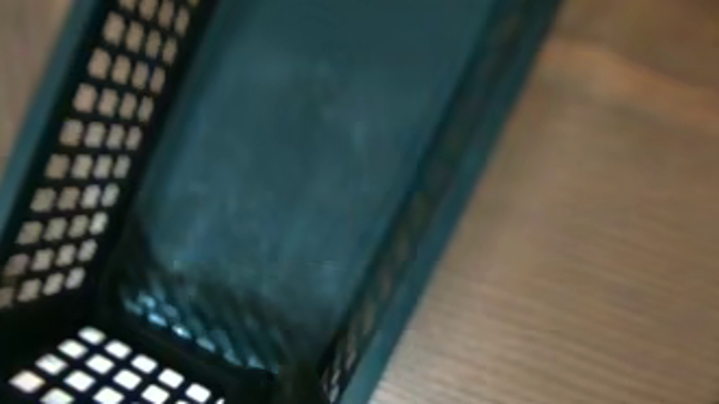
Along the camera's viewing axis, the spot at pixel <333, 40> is 27.3 centimetres out.
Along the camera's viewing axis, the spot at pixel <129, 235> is 28.6 centimetres out.
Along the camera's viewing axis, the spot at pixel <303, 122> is 27.6 centimetres out.
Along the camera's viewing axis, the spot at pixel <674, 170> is 27.2 centimetres out.
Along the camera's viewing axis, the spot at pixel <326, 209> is 27.9 centimetres out.
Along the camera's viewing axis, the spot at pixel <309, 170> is 27.8 centimetres out.
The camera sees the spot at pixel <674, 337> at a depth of 27.7 centimetres.
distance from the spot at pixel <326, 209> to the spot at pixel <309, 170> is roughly 1.7 centimetres
